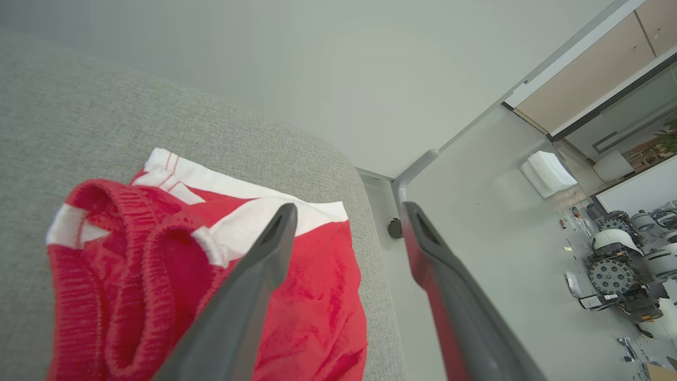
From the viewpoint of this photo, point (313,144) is 31.0 cm away.
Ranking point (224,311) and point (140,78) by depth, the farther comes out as point (140,78).
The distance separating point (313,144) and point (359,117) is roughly 37.9 cm.
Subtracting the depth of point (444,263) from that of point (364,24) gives 40.3 cm.
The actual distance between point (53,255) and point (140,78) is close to 16.7 cm.
